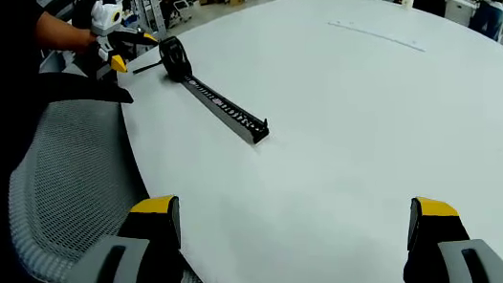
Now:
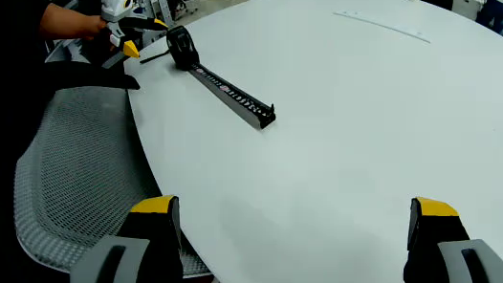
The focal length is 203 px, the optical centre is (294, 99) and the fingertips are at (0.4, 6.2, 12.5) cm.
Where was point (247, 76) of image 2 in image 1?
[241, 90]
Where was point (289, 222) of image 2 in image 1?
[285, 229]
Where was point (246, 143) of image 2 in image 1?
[239, 158]
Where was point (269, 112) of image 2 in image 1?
[262, 127]
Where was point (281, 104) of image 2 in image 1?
[274, 118]
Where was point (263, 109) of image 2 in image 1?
[256, 123]
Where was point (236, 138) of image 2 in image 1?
[229, 152]
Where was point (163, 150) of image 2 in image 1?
[156, 164]
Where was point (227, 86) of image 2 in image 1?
[219, 99]
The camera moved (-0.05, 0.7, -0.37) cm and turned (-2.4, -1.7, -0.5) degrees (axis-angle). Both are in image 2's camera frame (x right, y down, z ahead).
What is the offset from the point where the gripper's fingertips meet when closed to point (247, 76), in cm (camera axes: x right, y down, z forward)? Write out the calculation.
Match in image 1: (241, 90)
Lens distortion: small
Corrected for the turn = (241, 90) rotated by (2.4, 1.7, 0.5) degrees = (247, 81)
Parallax in y = 81 - 76 = 5 px, too small to triangulate
Depth by eye: about 32.9 cm
Right of the camera: about -7.9 cm
Down from the camera: about -3.8 cm
Offset = (right, down, depth) - fingertips = (-7.9, -3.8, 32.9) - (0.4, 6.2, 12.5) = (-8.3, -10.0, 20.4) cm
Would closing now pinch that exact spot? no
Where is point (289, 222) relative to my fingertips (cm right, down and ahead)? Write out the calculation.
Match in image 1: (285, 229)
Lens distortion: too large to triangulate
Depth by eye: about 15.8 cm
Right of the camera: about -0.5 cm
Down from the camera: about 11.0 cm
Offset = (right, down, depth) - fingertips = (-0.5, 11.0, 15.8) - (0.4, 6.2, 12.5) = (-0.9, 4.8, 3.3) cm
Would closing now pinch that exact spot? no
